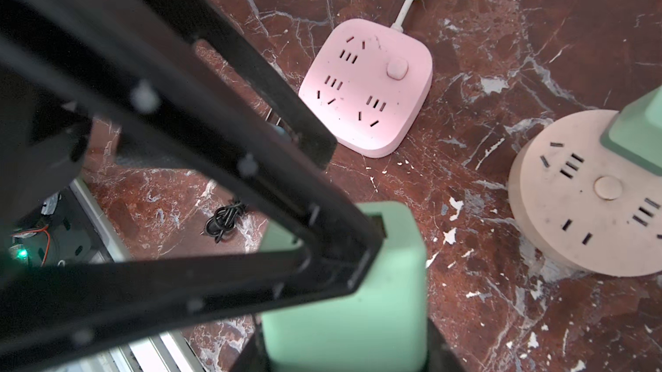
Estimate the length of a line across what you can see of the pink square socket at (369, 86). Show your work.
Actual span ≈ 10.2 cm
Edges: (315, 56), (418, 113)
Apparent span = √((418 - 315)² + (113 - 56)²) = 118 px
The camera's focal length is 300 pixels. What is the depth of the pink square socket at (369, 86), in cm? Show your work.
Depth = focal length × actual span / apparent span = 300 × 10.2 / 118 = 25.9 cm
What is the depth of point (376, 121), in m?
0.237
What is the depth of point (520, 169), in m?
0.204
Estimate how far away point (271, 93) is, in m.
0.105
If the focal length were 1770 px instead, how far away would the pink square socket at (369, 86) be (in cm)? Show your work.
Depth = focal length × actual span / apparent span = 1770 × 10.2 / 118 = 153.0 cm
